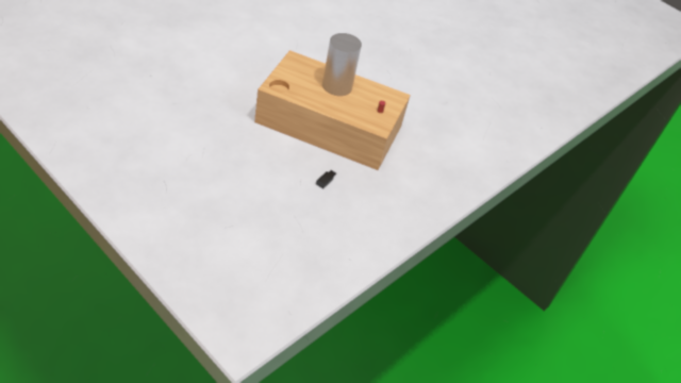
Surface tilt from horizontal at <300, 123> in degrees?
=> 90 degrees
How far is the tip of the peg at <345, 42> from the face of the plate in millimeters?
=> 57 millimeters
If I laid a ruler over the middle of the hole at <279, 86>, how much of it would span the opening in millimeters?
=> 22 millimeters
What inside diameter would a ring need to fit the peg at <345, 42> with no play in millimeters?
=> 34 millimeters
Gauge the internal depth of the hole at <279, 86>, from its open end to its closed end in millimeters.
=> 7 millimeters
